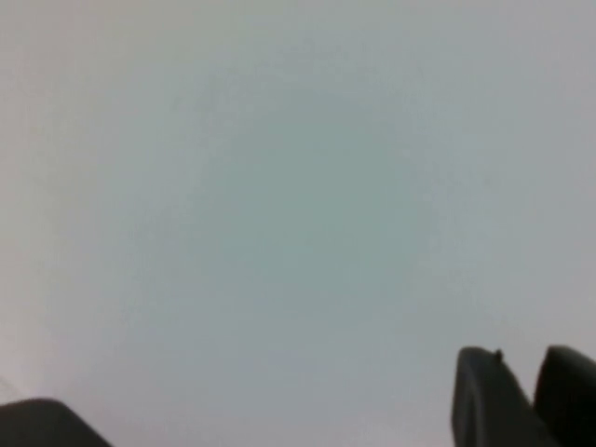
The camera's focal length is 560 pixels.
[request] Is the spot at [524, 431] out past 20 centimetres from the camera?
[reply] nope
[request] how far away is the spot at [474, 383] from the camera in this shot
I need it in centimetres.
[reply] about 9.9 centimetres
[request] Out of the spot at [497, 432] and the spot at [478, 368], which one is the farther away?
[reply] the spot at [478, 368]
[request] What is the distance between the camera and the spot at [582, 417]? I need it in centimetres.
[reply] about 10.2 centimetres
